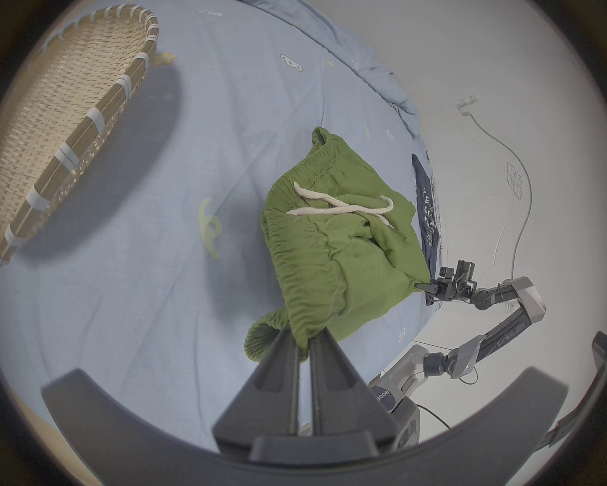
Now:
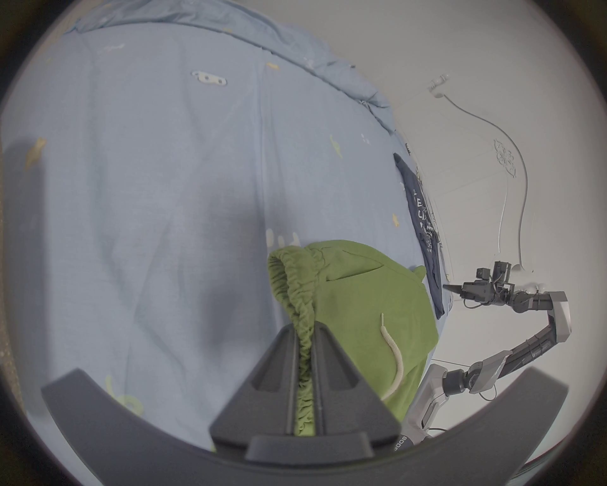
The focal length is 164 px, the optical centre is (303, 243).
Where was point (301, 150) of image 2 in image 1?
[345, 126]
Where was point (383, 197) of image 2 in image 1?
[396, 180]
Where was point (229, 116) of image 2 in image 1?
[306, 92]
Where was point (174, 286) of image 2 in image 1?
[273, 165]
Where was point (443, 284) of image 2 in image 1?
[435, 278]
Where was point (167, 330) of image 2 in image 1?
[262, 186]
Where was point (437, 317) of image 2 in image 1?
[427, 303]
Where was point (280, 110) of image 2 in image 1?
[335, 97]
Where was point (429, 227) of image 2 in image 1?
[432, 223]
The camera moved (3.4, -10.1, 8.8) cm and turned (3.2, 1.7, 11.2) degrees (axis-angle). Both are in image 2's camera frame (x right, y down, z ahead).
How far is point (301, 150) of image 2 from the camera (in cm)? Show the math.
In image 1: (345, 126)
Lens distortion: too large to triangulate
Depth: about 21.1 cm
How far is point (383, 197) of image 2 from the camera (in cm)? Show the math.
In image 1: (396, 180)
Lens distortion: too large to triangulate
Depth: about 35.5 cm
